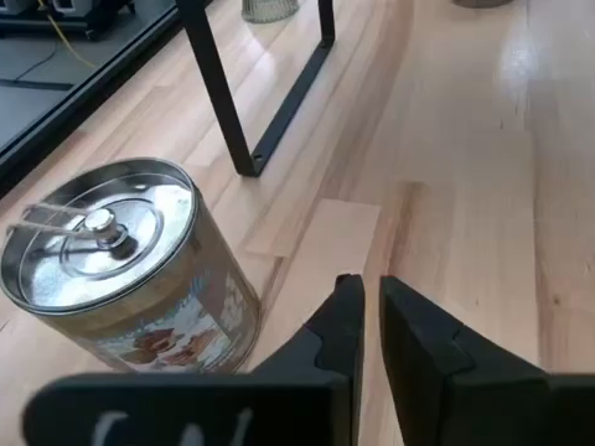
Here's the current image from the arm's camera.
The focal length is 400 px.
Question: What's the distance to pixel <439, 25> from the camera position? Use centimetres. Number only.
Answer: 40.1

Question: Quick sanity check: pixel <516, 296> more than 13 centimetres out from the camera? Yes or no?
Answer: yes

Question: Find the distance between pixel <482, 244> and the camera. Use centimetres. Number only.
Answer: 22.5

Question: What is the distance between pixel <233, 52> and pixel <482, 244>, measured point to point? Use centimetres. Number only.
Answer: 33.8

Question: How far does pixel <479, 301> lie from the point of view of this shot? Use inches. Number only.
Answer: 8.0

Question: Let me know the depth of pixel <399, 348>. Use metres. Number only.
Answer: 0.081

